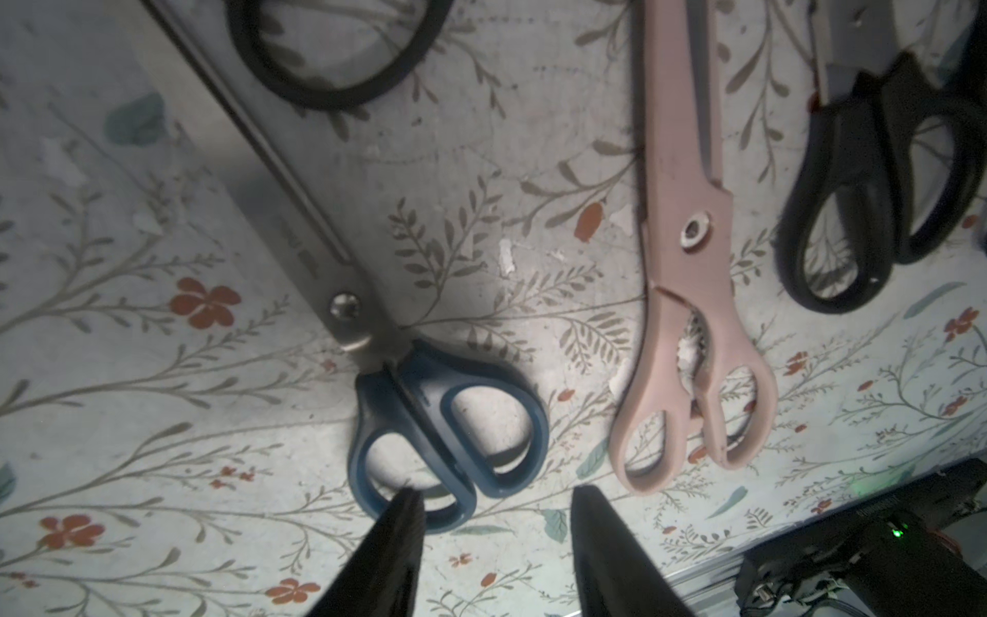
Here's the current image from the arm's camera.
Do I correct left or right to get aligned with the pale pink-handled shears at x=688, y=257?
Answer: Right, as far as I can tell.
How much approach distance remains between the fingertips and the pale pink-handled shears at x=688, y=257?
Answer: 1.4 inches forward.
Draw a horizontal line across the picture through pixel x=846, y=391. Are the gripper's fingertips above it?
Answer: No.
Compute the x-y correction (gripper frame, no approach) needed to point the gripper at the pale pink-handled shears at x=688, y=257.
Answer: You'd move 2.3 inches right and 2.1 inches up.
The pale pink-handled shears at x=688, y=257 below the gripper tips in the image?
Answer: No.
